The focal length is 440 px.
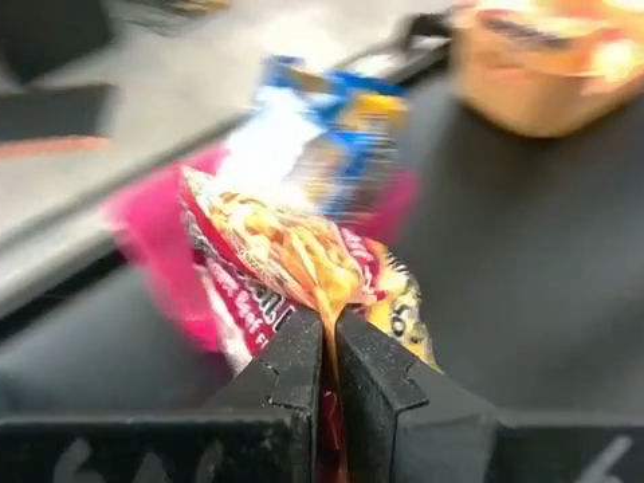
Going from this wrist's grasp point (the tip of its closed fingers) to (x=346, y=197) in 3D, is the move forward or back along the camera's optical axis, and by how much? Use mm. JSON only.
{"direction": "forward", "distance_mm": 157}

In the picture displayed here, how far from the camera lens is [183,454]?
1.38 inches

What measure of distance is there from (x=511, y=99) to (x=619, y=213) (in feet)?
0.44

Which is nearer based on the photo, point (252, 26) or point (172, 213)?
point (172, 213)

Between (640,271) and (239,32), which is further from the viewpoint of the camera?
(239,32)

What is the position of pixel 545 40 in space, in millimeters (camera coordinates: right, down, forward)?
(178, -161, 364)

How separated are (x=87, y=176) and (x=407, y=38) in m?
1.52

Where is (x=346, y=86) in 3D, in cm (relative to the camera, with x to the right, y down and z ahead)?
(1.5, -10.0, 28.4)

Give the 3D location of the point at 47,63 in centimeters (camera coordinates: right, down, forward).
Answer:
(-137.0, -89.0, 205.2)

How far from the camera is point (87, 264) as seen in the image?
13.44 inches

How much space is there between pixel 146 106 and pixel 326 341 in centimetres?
210.9

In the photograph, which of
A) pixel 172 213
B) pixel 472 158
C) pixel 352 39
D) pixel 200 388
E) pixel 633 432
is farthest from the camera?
pixel 352 39

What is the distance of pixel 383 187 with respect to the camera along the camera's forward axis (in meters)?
0.29

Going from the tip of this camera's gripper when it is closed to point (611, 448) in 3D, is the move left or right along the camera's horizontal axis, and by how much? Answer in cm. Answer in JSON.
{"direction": "right", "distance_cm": 2.3}

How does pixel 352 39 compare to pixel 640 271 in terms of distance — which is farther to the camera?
pixel 352 39

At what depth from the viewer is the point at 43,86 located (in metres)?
2.06

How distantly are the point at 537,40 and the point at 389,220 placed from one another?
202mm

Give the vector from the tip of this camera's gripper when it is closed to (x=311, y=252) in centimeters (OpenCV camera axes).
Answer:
(-0.3, -1.7, 0.8)

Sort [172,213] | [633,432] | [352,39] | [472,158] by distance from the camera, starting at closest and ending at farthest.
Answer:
[633,432] → [172,213] → [472,158] → [352,39]

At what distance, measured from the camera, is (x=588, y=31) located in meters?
0.35

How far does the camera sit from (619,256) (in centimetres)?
35.2

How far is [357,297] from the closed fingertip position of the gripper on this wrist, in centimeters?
1.1

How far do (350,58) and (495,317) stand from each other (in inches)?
79.78

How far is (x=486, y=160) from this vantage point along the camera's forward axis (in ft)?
1.39

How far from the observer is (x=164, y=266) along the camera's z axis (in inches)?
10.51

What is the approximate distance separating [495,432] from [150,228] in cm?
31.0

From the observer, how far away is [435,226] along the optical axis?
1.223 ft
